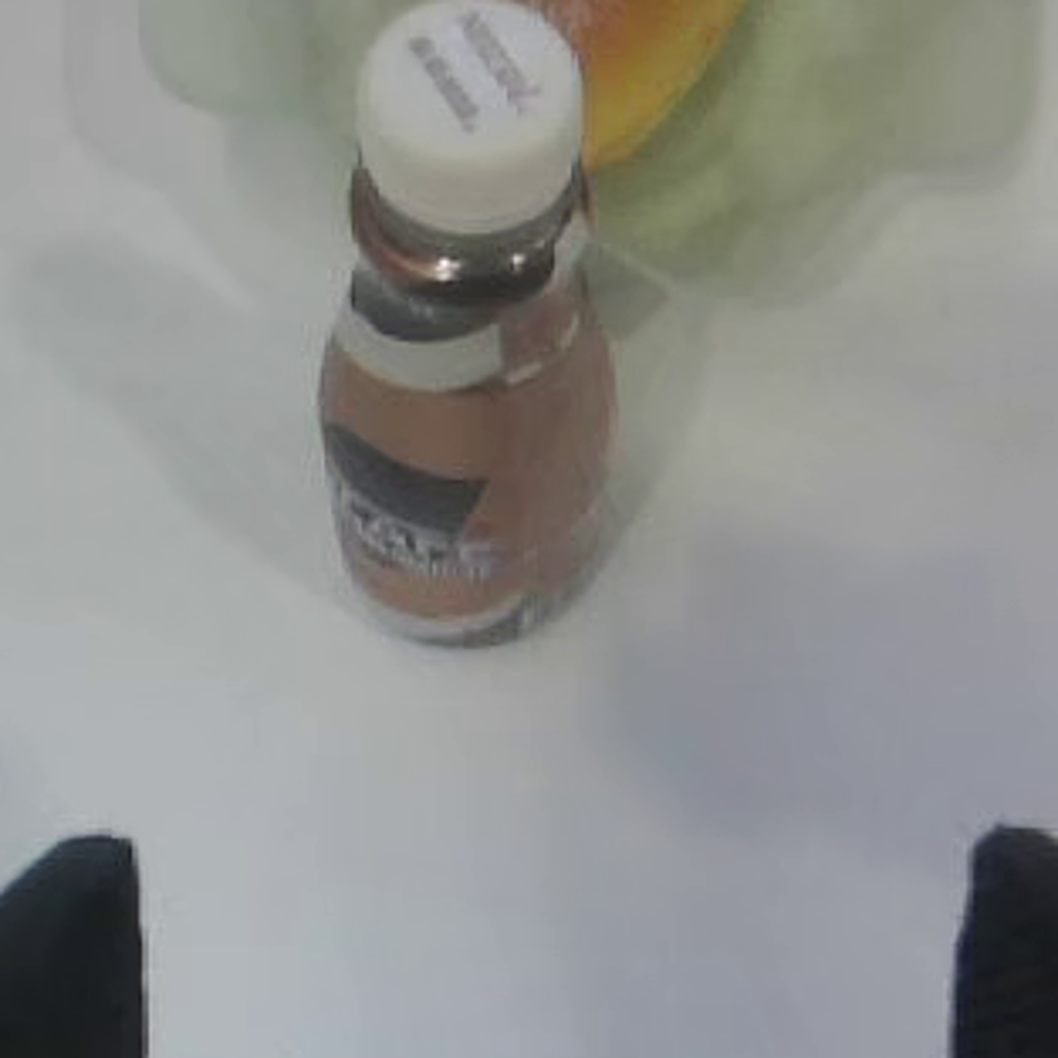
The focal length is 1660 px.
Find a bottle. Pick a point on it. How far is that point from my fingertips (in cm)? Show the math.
Where the fingertips would meet: pixel (549, 950), depth ≈ 12.0 cm
Bottle: pixel (468, 373), depth ≈ 27.4 cm
Forward = object depth - fingertip depth = 27.4 - 12.0 = 15.4 cm
Right of the fingertips ≈ -1.1 cm
Down from the fingertips ≈ -5.5 cm
Total distance = sqrt(forward^2 + right^2 + down^2) = sqrt(15.4^2 + (-1.1)^2 + (-5.5)^2) = 16.4 cm
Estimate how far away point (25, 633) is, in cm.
37.2
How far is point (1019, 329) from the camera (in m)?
0.412
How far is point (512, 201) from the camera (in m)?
0.240
